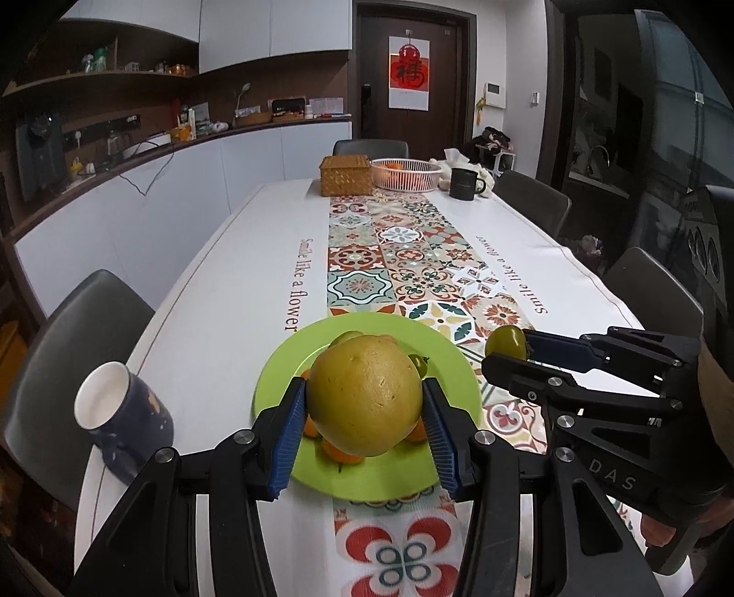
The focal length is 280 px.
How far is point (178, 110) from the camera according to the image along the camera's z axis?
134.4 centimetres

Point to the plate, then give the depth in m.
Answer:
(280,368), 0.282 m

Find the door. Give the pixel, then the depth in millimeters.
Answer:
(444, 84), 1687 millimeters

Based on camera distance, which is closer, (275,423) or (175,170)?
(275,423)

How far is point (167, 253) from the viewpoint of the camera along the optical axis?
1025mm

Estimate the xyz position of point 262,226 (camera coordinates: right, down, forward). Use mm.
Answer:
(-248, -208, 635)

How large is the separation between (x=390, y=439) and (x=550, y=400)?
70mm

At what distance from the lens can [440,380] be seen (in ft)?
0.914

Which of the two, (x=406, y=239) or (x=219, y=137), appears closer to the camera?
(x=406, y=239)

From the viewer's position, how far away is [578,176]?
5.006 feet

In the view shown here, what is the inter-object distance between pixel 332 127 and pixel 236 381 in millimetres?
1767

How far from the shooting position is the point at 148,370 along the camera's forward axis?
0.289 m

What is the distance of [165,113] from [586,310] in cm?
242.1

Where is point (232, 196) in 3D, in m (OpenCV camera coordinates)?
(-0.921, -0.807, 1.706)

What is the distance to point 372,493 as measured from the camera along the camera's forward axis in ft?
0.600

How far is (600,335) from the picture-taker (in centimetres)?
12.2

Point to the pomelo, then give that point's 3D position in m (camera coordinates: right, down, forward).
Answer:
(365,395), at (0.001, 0.028, 0.093)

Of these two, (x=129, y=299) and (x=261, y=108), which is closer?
(x=129, y=299)

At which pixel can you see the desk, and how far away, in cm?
(220, 285), 43.8 cm

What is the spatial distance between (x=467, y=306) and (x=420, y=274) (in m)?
0.104

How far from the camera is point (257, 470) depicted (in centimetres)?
6.6
